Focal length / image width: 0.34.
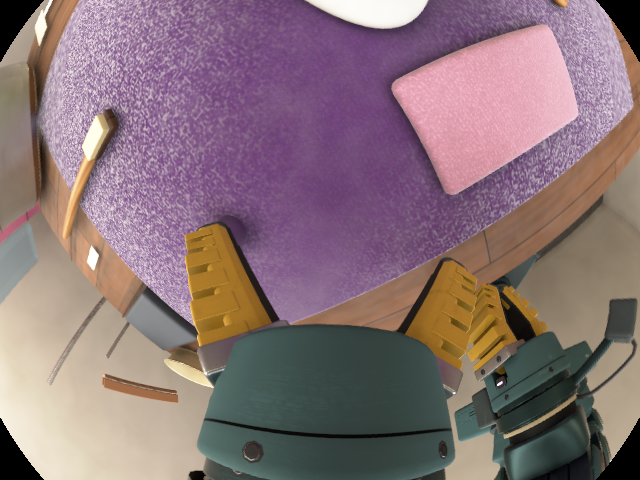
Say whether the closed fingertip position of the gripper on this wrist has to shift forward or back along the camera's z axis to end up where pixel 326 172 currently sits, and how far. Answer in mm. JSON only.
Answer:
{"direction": "forward", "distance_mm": 65}

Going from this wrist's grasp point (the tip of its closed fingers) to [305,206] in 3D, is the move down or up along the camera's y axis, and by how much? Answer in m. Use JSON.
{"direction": "up", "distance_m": 0.043}

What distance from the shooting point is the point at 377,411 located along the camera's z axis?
28 millimetres

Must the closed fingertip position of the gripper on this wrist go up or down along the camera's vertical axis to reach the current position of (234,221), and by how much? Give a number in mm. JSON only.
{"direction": "up", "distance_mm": 31}

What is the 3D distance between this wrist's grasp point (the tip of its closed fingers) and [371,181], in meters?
0.098

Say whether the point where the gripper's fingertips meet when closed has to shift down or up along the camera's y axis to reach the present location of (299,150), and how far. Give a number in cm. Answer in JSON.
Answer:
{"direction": "up", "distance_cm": 8.7}

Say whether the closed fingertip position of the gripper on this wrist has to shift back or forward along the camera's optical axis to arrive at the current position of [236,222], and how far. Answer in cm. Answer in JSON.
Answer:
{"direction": "forward", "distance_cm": 9.1}

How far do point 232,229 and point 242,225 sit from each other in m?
0.017

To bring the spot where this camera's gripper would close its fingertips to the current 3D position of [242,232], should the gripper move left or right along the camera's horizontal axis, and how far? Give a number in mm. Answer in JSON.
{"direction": "left", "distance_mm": 86}

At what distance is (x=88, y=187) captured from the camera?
20.0 centimetres

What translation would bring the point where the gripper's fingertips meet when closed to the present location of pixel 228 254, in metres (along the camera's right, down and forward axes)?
(-0.045, -0.007, -0.033)

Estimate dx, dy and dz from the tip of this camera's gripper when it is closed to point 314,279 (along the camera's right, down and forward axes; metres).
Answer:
(-0.014, 0.033, 0.132)

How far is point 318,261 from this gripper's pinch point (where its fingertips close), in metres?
0.118

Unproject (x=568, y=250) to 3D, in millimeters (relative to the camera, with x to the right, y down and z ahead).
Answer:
(1854, 78, 880)

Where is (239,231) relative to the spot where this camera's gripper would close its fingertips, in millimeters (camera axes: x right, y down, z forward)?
(-87, -21, 89)

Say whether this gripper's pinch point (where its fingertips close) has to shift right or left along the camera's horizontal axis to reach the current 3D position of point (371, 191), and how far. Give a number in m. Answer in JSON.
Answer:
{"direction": "right", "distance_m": 0.037}

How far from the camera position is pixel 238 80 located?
0.141 metres

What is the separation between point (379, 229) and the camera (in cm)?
20.8

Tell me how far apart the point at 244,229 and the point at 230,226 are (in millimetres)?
20

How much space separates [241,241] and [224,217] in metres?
0.031
